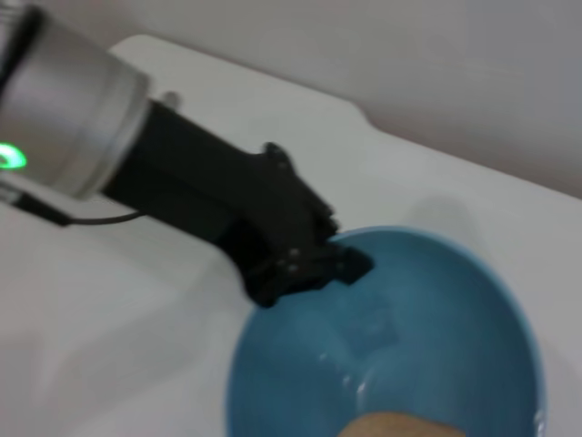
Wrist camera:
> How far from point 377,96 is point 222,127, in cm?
It comes to 17.0 cm.
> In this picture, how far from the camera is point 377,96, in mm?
552 mm from the camera.
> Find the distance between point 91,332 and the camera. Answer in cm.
Close to 45.0 cm.
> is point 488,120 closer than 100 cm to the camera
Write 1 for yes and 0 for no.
1
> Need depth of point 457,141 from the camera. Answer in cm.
Approximately 51.7 cm.
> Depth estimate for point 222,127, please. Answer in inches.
Somewhere near 23.6 in.
